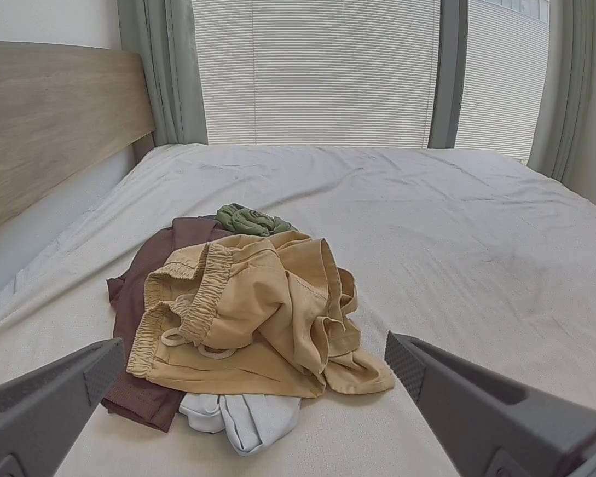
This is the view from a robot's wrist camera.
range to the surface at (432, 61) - 1358 mm.
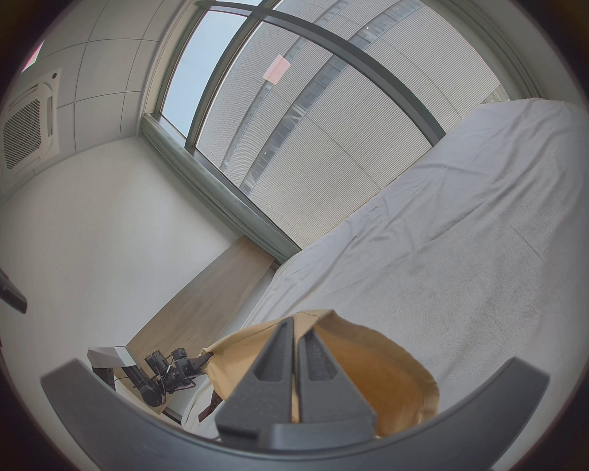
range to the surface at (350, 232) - 797 mm.
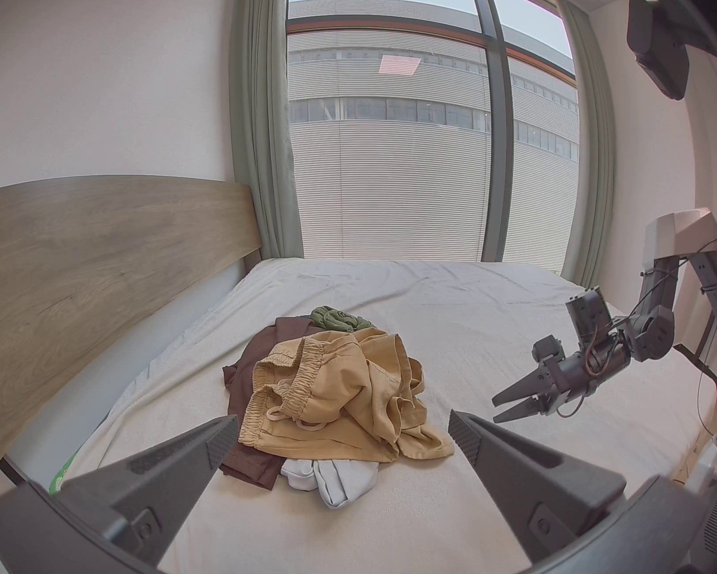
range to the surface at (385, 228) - 1482 mm.
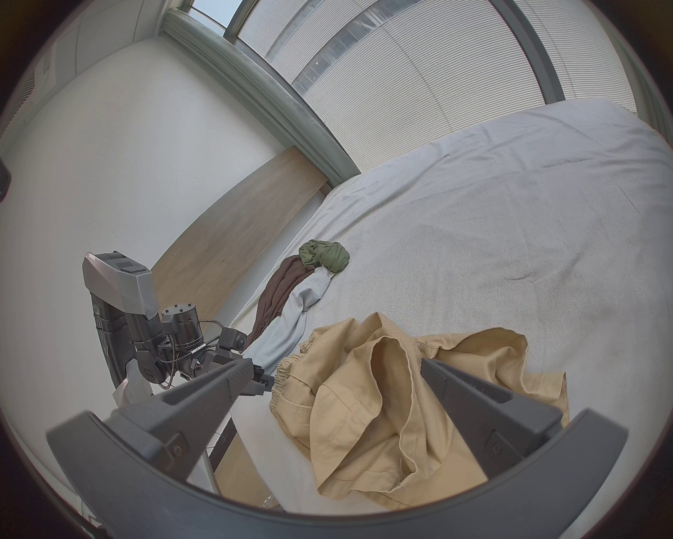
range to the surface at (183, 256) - 737 mm.
